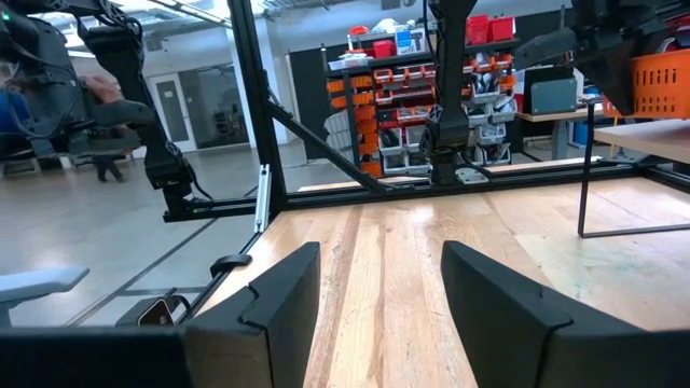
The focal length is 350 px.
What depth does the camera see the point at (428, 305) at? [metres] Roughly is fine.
0.38m

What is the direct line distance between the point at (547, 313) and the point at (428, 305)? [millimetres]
341mm

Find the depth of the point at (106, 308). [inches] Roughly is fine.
80in

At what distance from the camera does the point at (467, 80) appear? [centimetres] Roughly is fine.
212cm

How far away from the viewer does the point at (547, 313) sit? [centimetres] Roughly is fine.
6cm

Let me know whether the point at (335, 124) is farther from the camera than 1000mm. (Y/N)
Y

